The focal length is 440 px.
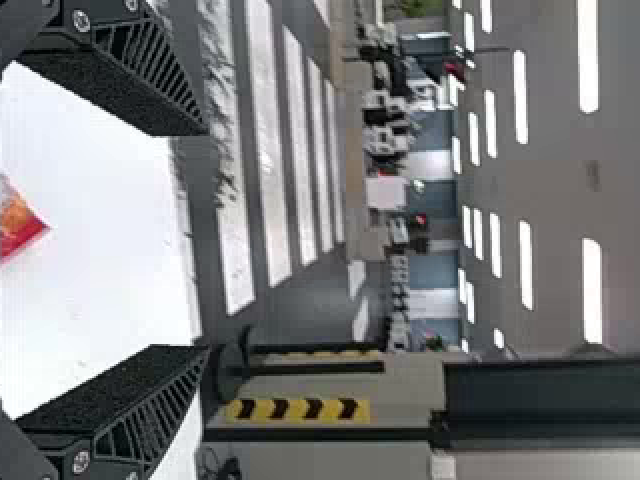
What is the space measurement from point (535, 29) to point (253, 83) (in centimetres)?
400.8

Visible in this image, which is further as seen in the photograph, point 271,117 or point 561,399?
point 271,117

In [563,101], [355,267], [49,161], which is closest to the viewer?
[49,161]

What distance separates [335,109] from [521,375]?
549.4cm

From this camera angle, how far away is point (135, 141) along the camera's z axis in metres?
0.573

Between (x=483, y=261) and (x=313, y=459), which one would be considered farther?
(x=483, y=261)

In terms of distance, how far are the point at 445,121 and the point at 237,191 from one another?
13402mm

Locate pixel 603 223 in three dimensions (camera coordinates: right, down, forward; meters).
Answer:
(2.429, -0.147, 3.502)

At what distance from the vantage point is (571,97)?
409.7 centimetres

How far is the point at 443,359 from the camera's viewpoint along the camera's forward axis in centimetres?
281.9

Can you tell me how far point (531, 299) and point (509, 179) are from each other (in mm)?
2156

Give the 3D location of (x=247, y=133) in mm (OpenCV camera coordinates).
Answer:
(-487, -726, 2996)

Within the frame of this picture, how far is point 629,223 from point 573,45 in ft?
6.546

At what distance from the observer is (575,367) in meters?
1.446

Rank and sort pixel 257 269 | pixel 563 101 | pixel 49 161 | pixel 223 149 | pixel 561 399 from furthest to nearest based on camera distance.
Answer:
pixel 563 101 → pixel 257 269 → pixel 223 149 → pixel 561 399 → pixel 49 161

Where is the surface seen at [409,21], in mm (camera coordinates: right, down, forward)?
(3002, -7384, 14308)

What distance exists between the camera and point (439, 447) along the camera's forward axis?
1427mm

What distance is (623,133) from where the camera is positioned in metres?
3.089

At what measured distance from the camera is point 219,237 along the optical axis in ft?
8.249

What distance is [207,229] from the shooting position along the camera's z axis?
2.377 meters

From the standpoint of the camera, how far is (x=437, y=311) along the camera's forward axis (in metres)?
15.312

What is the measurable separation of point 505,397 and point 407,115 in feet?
29.329

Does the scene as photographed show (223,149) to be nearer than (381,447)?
No
